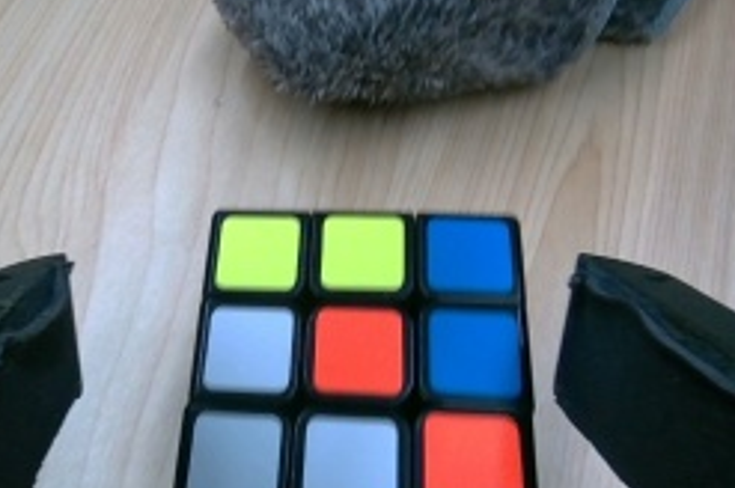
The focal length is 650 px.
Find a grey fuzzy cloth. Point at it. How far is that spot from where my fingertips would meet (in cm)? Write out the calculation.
Where the fingertips would meet: pixel (331, 321), depth: about 11.2 cm
Grey fuzzy cloth: pixel (367, 28), depth: about 16.9 cm
Forward = object depth - fingertip depth = 16.9 - 11.2 = 5.7 cm
Right of the fingertips: about 1.5 cm
Down from the fingertips: about -7.6 cm
Straight-line distance = sqrt(forward^2 + right^2 + down^2) = sqrt(5.7^2 + 1.5^2 + (-7.6)^2) = 9.6 cm
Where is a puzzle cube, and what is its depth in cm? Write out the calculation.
Location: (358, 418)
Edges: (192, 380), (531, 390)
Size in the image = sqrt((531 - 192)^2 + (390 - 380)^2) = 339 px
Real size: about 4.8 cm
Depth = focal length * real size / size in the image = 650 * 4.8 / 339 = 9.2 cm
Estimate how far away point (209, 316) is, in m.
0.097
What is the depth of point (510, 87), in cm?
19.9
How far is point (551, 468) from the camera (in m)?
0.150
